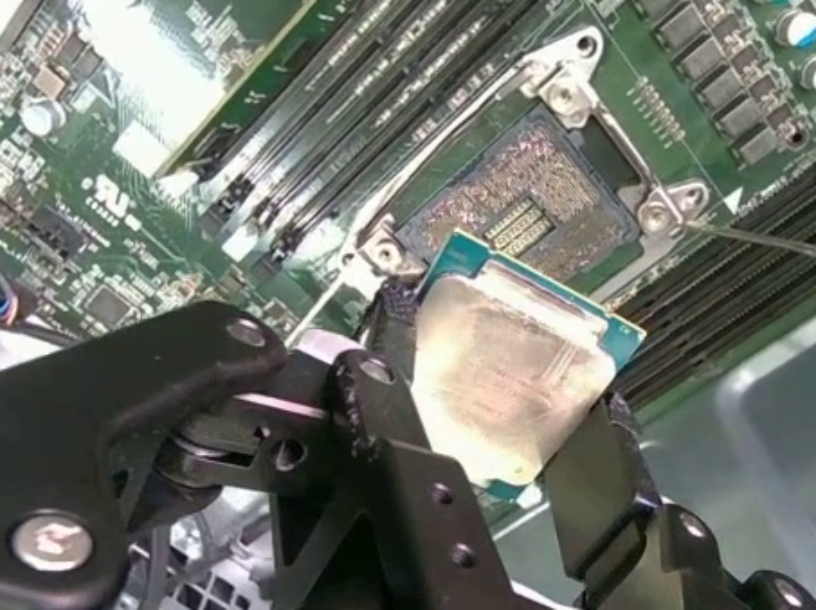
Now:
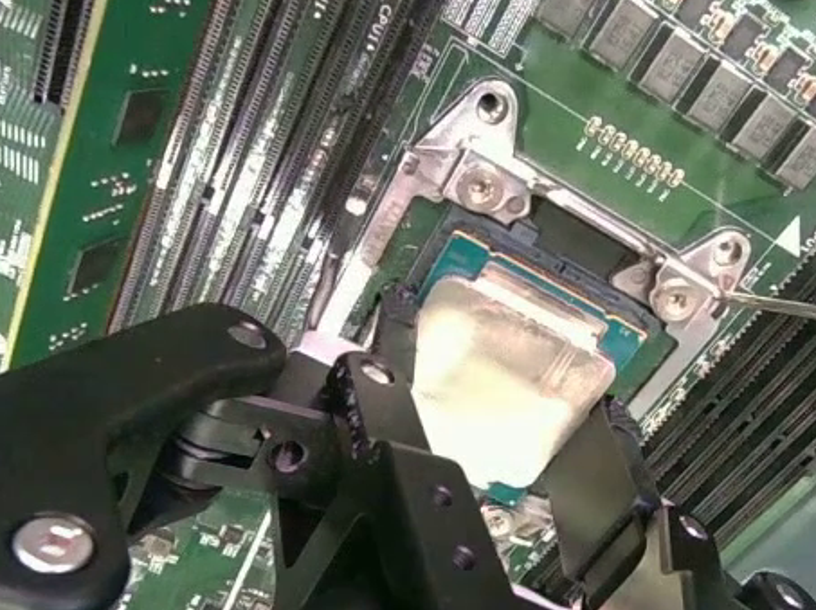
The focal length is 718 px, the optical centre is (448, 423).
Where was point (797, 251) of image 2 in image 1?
[734, 210]
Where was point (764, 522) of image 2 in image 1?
[657, 407]
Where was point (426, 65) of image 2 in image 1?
[555, 3]
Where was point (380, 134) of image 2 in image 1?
[510, 38]
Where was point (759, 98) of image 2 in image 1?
[744, 98]
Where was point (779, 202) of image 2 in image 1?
[733, 173]
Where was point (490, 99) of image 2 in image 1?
[586, 42]
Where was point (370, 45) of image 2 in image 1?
out of view
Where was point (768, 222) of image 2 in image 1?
[723, 184]
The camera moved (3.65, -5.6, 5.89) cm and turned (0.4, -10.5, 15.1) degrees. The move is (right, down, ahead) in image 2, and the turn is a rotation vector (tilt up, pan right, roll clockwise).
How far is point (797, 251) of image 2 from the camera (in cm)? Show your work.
In image 1: (734, 210)
Lens distortion: small
With the camera's turn undone = (734, 210) rotated by (-0.4, 10.5, -15.1) degrees = (824, 106)
Shift in y = 106 − 251 = -145 px
Pixels from centre = 106 − 423 = -317 px
Depth = (focal length × move down − pixels from centre × move ahead) / shift = (718 × (-5.6) − (-317) × 5.89) / (-145) = (-4020.8 − (-1867.13)) / (-145) = -2153.67 / (-145) = 14.9 cm
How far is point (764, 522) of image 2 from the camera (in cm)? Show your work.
In image 1: (657, 407)
Lens distortion: small
With the camera's turn undone = (657, 407) rotated by (-0.4, 10.5, -15.1) degrees = (796, 335)
Shift in y = 335 − 522 = -187 px
Pixels from centre = 335 − 423 = -88 px
Depth = (focal length × move down − pixels from centre × move ahead) / shift = (718 × (-5.6) − (-88) × 5.89) / (-187) = (-4020.8 − (-518.32)) / (-187) = -3502.48 / (-187) = 18.7 cm
